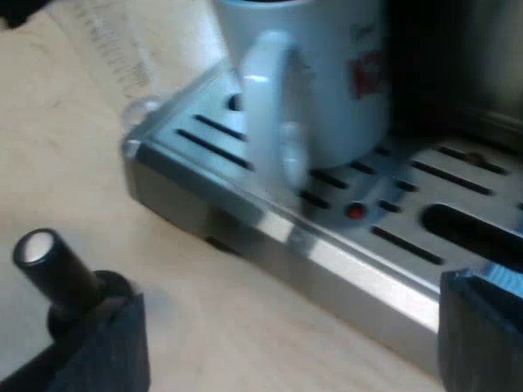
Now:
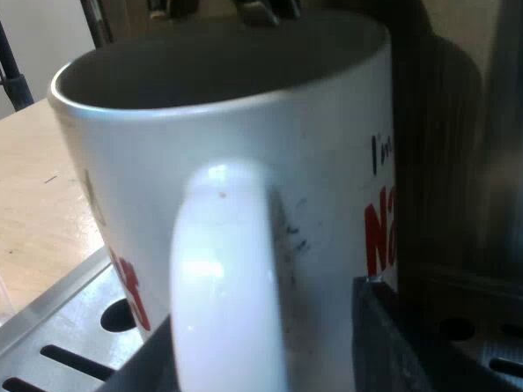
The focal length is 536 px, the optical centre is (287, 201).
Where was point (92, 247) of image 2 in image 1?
[209, 56]
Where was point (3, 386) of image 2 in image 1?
[174, 132]
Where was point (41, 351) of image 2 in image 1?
[193, 117]
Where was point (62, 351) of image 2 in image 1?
[204, 118]
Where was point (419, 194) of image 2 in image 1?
[424, 44]
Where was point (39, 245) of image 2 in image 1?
[171, 51]
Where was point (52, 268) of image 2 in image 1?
[182, 69]
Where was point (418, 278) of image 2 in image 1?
[418, 99]
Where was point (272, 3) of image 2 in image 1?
out of view
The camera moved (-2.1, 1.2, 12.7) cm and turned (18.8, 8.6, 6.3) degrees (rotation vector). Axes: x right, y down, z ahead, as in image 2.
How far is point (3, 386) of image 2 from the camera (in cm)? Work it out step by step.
Same point in image 1: (174, 132)
Lens distortion: small
With the camera's turn undone = (174, 132) rotated by (-18.8, -8.6, -6.3) degrees = (86, 329)
Disparity in x = 86 - 3 = 83 px
Pixels from centre = 86 - 287 = -201 px
Depth = (focal length * move right - pixels from centre * move ahead) / disparity = (536 * (-2.1) - (-201) * 12.7) / 83 = (-1125.6 - (-2552.7)) / 83 = 1427.1 / 83 = 17.2 cm
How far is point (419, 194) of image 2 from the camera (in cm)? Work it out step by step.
Same point in image 1: (424, 44)
Lens distortion: small
With the camera's turn undone = (424, 44) rotated by (-18.8, -8.6, -6.3) degrees = (329, 217)
Disparity in x = 329 - 419 = -90 px
Pixels from centre = 329 - 287 = 42 px
Depth = (focal length * move right - pixels from centre * move ahead) / disparity = (536 * (-2.1) - 42 * 12.7) / (-90) = (-1125.6 - 533.4) / (-90) = -1659 / (-90) = 18.4 cm
